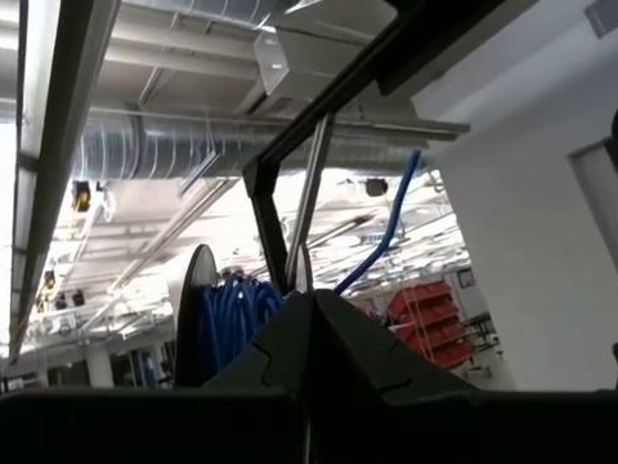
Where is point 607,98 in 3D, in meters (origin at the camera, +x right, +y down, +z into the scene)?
(2.009, -0.903, 2.976)

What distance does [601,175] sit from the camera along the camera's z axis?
3110mm

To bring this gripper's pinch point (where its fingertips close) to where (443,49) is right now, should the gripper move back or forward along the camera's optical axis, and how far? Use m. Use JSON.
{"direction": "forward", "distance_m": 0.384}

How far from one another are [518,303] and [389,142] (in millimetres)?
1707

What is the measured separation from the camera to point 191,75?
2619 millimetres

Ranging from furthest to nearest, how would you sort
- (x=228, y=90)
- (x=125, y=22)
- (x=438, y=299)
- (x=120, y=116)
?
(x=438, y=299), (x=228, y=90), (x=120, y=116), (x=125, y=22)

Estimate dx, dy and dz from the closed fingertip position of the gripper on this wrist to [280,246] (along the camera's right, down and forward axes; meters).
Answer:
(-0.056, 0.007, 0.650)

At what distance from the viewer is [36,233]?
7.256 feet

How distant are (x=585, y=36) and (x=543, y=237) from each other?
143.4 centimetres

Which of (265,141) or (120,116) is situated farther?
(265,141)

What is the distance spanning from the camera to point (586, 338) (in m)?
3.233

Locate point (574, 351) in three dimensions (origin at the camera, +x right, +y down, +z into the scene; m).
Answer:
(2.003, 0.903, 3.292)

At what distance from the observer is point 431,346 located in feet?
16.346

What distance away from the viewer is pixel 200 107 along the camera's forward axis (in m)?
2.936

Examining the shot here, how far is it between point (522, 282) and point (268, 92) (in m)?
2.604

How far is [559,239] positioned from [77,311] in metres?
5.094

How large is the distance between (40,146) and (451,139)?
3211 mm

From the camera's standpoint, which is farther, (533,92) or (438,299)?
(438,299)

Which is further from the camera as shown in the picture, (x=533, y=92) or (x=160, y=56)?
(x=533, y=92)

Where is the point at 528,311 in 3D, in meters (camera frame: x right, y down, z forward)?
(1.756, 0.638, 3.481)

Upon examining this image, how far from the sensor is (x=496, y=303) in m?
3.628

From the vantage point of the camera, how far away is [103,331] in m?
4.886

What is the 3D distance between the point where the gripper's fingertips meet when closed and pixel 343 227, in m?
4.930

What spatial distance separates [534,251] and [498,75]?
1.426 m

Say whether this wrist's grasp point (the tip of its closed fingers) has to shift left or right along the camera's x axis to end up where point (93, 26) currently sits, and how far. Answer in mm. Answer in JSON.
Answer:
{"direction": "left", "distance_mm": 552}

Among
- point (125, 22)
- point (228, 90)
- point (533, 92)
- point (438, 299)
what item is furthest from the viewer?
point (438, 299)

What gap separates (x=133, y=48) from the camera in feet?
6.802
